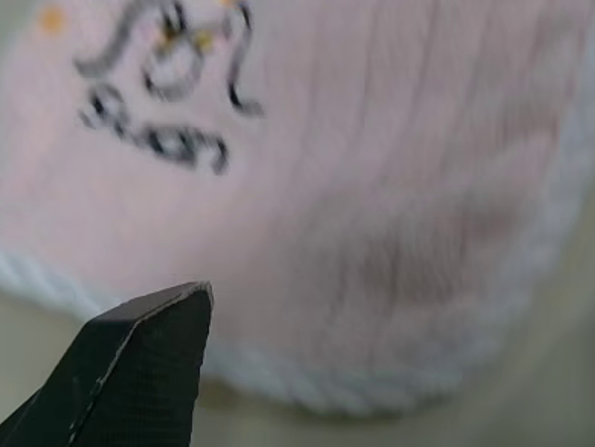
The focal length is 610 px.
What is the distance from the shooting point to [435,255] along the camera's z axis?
0.358ft

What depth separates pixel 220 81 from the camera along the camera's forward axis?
0.163 meters

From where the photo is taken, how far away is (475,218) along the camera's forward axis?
10.8cm

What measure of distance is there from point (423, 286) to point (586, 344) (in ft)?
0.099

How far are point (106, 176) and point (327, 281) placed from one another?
77mm

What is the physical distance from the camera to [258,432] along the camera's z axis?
12.0 centimetres

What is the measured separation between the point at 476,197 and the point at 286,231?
44mm

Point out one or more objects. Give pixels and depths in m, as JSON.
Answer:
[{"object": "dark scribbled logo", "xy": [168, 69], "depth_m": 0.171}]

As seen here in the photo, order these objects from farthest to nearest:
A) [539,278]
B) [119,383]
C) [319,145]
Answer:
[319,145], [539,278], [119,383]

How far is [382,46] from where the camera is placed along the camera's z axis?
0.432ft

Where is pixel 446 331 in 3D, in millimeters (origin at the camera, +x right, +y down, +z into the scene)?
(27, 20, 107)

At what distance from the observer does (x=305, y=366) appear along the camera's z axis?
118 millimetres

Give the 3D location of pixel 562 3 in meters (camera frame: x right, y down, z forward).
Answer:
(0.049, -0.041, 0.108)

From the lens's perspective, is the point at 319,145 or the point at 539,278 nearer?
the point at 539,278

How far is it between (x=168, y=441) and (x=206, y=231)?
74 millimetres

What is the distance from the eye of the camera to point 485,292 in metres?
0.105

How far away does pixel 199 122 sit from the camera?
0.163 metres

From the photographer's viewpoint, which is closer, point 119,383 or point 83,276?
point 119,383
